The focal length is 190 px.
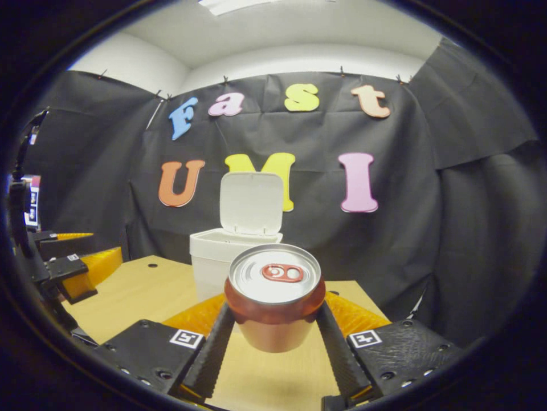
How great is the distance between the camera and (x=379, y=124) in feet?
2.289

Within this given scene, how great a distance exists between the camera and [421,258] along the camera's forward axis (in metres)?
0.607

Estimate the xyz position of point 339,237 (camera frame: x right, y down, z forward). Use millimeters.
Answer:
(279, 154, 728)

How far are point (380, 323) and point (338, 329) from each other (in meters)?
0.026

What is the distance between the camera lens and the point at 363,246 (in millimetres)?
702

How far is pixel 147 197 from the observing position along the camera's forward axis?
36.08 inches

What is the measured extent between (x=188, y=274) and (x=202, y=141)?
0.806m

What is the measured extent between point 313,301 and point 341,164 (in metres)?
0.768

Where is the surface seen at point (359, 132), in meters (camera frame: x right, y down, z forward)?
(0.408, -0.402, 0.735)

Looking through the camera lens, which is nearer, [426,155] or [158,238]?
[426,155]

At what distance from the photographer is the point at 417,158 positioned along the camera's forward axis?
635 mm

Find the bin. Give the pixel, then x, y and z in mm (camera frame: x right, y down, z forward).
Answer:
(219, 260), at (-109, 123, 341)

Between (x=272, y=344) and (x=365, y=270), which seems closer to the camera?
(x=272, y=344)

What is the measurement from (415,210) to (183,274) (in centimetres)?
110.5

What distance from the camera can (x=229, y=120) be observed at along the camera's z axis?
91.6cm

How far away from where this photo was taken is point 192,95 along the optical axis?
3.286 feet

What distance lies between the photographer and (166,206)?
0.905 m

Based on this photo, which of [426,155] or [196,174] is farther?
[196,174]
